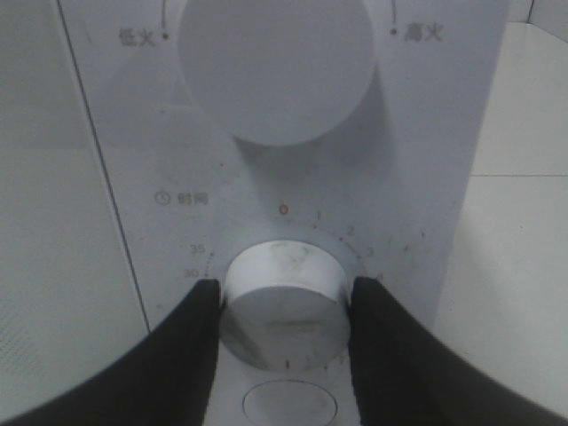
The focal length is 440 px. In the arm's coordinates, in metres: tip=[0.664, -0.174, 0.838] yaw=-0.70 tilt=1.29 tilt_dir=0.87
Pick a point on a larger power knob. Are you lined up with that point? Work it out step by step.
Larger power knob: pixel (277, 67)
Going straight down, the gripper lands at: (284, 310)
Gap right in the picture ≈ -0.002 m
Gap up in the picture ≈ 0.005 m
Picture right, in the arm's axes = (cos(yaw), sin(yaw)) = (cos(-0.70), sin(-0.70)) = (0.765, -0.644)
Picture up, in the arm's axes = (-sin(yaw), cos(yaw)) = (0.644, 0.765)
Move = gap right × picture right + gap up × picture up = -0.002 × (0.765, -0.644) + 0.005 × (0.644, 0.765) = (0.002, 0.005) m
New position = tip + move = (0.664, -0.174) + (0.002, 0.005) = (0.666, -0.169) m
Distance to move = √(0.002² + 0.005²) = 0.005 m
Lined up (within 0.02 m)? 0.005 < 0.02, so yes
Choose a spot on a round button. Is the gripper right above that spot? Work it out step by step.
Round button: pixel (288, 407)
Going straight down, the gripper lands at: (284, 310)
Gap right in the picture ≈ 0.001 m
Gap up in the picture ≈ 0.009 m, ignoring height (the point only appears below the landing spot because of the viewpoint)
Picture right, in the arm's axes = (cos(yaw), sin(yaw)) = (cos(-0.70), sin(-0.70)) = (0.765, -0.644)
Picture up, in the arm's axes = (-sin(yaw), cos(yaw)) = (0.644, 0.765)
Move = gap right × picture right + gap up × picture up = 0.001 × (0.765, -0.644) + 0.009 × (0.644, 0.765) = (0.007, 0.006) m
New position = tip + move = (0.664, -0.174) + (0.007, 0.006) = (0.671, -0.168) m
Distance to move = √(0.007² + 0.006²) = 0.009 m
Lined up (within 0.02 m)? 0.009 < 0.02, so yes
